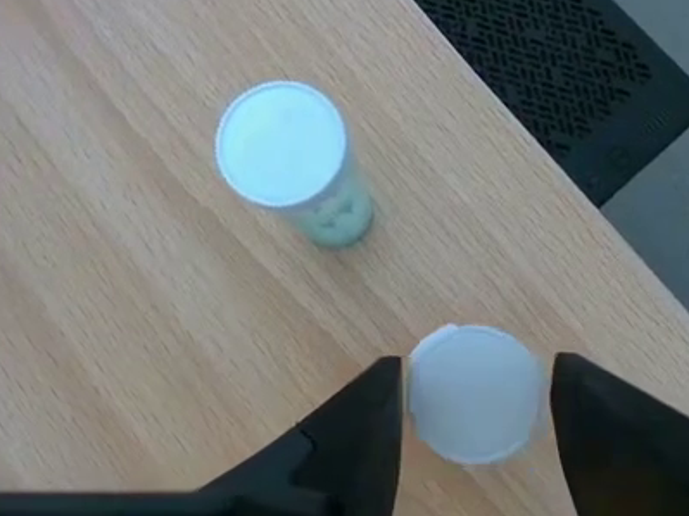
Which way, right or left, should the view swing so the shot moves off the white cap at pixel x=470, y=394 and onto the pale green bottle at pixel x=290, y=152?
left
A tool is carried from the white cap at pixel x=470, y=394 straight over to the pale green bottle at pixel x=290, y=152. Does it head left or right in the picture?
left
